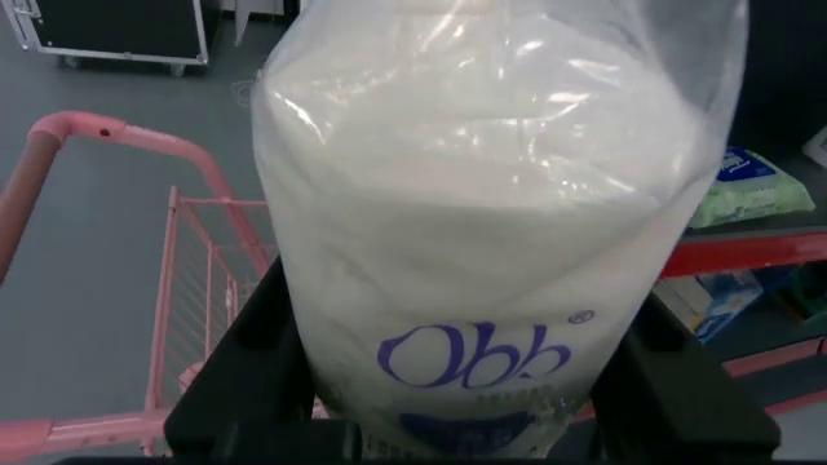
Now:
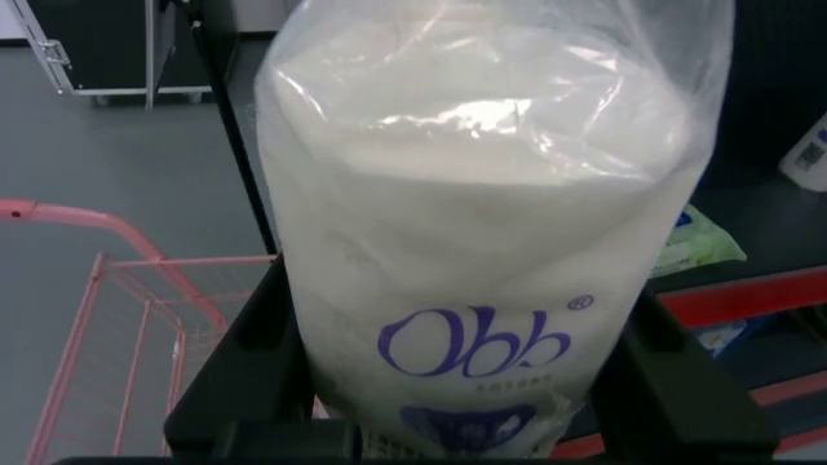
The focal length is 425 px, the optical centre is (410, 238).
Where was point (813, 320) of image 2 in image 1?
[787, 301]
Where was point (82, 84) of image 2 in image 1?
[51, 42]
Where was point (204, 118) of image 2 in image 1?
[189, 93]
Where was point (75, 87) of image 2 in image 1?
[43, 44]
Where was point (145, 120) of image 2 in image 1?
[123, 89]
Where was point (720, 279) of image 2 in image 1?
[790, 225]
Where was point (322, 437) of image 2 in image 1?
on the gripper
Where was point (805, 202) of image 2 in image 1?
out of view
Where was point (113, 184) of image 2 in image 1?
[87, 150]
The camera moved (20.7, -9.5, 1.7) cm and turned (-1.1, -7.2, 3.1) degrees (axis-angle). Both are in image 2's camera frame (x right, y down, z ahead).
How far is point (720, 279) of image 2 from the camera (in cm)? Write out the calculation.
Match in image 1: (790, 225)
Lens distortion: small
Corrected for the turn = (790, 225) rotated by (1.1, 7.2, -3.1) degrees = (898, 190)
Disparity in x = 898 - 720 = 178 px
Pixels from centre = 898 - 410 = 488 px
Depth = (focal length * move right - pixels from centre * move ahead) / disparity = (425 * 20.7 - 488 * 1.7) / 178 = (8797.5 - 829.6) / 178 = 7967.9 / 178 = 44.8 cm
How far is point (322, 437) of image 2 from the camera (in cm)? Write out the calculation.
Match in image 1: it moves with the camera, so can't triangulate
Estimated depth ~ 7.0 cm
